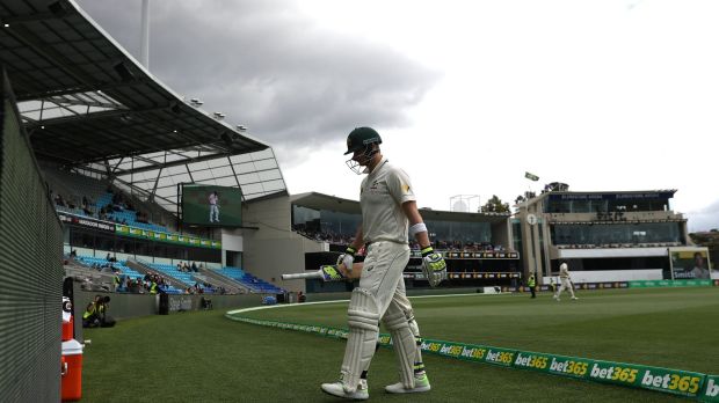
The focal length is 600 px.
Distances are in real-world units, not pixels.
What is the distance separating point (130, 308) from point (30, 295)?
82.9 ft

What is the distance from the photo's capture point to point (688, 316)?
47.1 feet

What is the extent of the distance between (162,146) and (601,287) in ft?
168

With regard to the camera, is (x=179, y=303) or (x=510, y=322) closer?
(x=510, y=322)

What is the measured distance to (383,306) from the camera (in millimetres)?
5145

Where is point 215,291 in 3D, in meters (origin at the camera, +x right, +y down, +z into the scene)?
(-11.61, 7.22, 47.91)

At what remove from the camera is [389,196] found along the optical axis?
214 inches

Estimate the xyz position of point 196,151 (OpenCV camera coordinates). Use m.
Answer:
(-13.91, -4.31, 50.88)

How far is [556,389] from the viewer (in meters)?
5.48

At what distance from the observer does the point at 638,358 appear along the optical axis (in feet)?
23.6

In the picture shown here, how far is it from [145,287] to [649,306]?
28.5m

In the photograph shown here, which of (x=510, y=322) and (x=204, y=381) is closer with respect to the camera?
(x=204, y=381)

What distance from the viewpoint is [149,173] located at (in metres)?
54.7

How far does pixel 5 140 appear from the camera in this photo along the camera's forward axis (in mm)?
2229

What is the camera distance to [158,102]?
36875 millimetres

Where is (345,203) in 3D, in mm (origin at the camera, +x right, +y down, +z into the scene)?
(-1636, 196, 67250)

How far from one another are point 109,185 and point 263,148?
1390cm

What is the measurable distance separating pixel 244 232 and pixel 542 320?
50465mm

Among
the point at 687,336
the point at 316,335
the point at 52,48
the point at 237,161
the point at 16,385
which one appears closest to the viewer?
the point at 16,385

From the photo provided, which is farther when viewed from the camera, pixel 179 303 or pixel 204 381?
pixel 179 303

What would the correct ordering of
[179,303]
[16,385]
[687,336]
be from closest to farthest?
1. [16,385]
2. [687,336]
3. [179,303]

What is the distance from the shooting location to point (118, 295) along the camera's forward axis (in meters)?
25.1

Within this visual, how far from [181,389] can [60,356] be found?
1.22 metres
